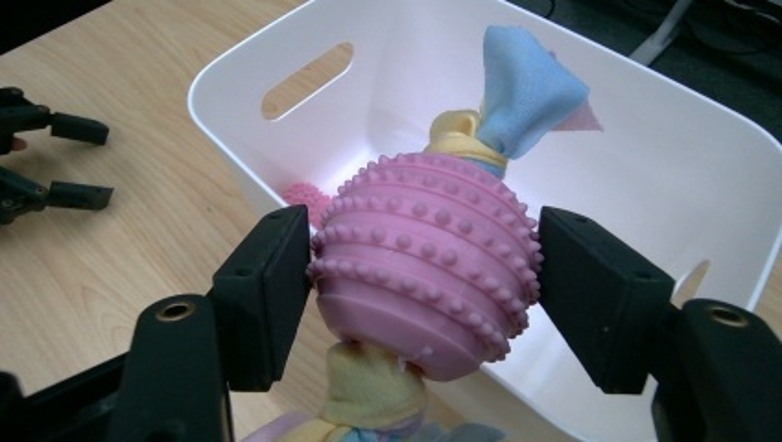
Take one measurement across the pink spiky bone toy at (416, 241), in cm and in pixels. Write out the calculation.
Physical size ~ 4.9 cm
Endpoints: (323, 217), (535, 273)
Apparent size = sqrt((535 - 323)**2 + (273 - 217)**2) = 219 px
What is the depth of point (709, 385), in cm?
5.4
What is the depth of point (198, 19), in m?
0.468
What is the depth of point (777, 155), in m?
0.185
